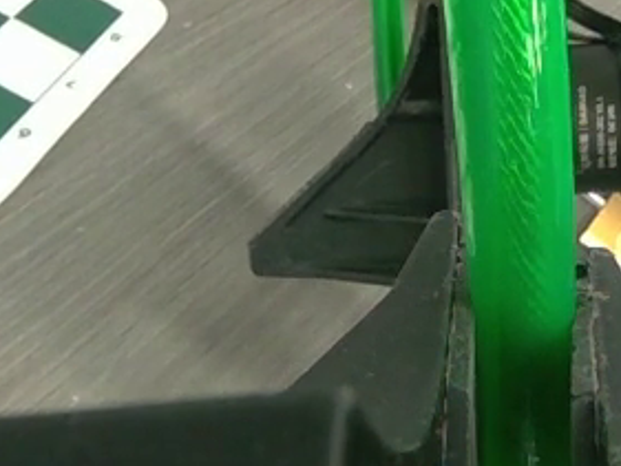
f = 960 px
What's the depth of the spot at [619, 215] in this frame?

0.527m.

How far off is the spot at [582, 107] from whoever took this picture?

0.321m.

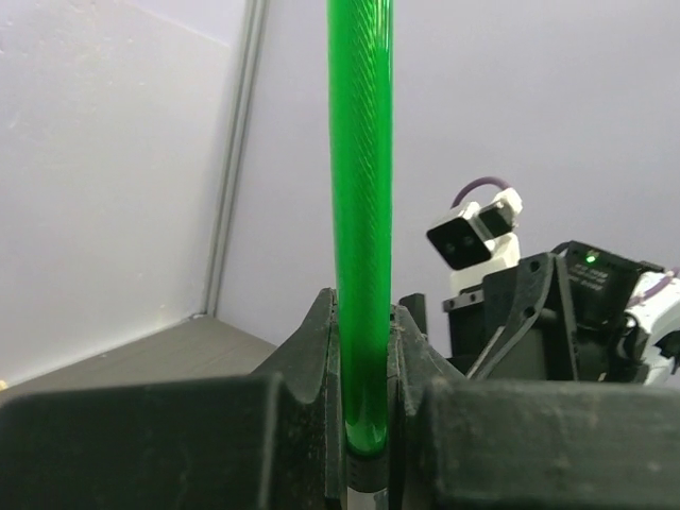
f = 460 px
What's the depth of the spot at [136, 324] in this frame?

0.933m.

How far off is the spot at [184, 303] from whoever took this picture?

1.040m.

